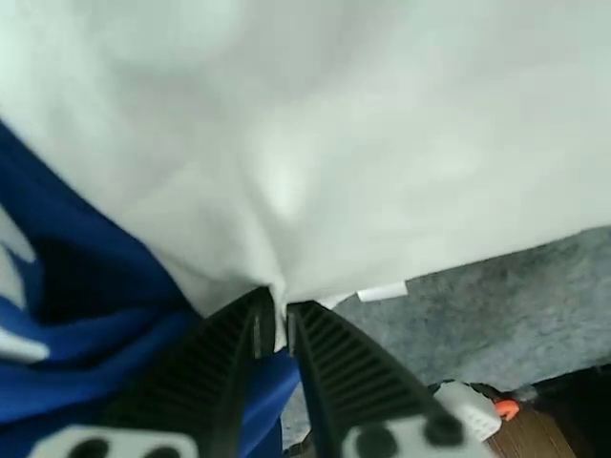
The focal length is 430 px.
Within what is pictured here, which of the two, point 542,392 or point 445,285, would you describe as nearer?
point 445,285

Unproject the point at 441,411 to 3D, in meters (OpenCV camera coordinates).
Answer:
(0.032, 0.043, 0.102)

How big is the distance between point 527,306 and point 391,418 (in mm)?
127

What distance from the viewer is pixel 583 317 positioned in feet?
0.708

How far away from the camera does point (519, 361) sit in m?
0.235

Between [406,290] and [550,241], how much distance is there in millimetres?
59

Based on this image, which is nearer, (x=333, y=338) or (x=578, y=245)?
(x=333, y=338)

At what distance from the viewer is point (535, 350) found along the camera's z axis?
0.231m

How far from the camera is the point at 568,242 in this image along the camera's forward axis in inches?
6.68

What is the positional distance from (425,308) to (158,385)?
114mm

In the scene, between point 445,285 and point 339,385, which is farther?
point 445,285

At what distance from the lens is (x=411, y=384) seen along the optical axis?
11.3cm

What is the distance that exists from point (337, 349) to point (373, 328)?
6.0cm

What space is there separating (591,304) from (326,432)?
17.0 centimetres

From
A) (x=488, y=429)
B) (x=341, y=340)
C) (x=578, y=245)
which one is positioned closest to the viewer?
(x=341, y=340)

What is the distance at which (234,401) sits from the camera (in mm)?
117

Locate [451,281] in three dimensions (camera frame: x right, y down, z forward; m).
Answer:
(0.059, 0.020, 0.173)

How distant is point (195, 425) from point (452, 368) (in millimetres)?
159

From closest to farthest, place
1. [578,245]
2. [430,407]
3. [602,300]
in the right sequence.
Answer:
[430,407], [578,245], [602,300]

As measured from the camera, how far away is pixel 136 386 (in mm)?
110

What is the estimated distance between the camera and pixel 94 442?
89mm

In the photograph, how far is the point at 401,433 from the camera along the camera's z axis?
96 mm

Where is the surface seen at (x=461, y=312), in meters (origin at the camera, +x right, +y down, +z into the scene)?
(0.069, 0.036, 0.190)
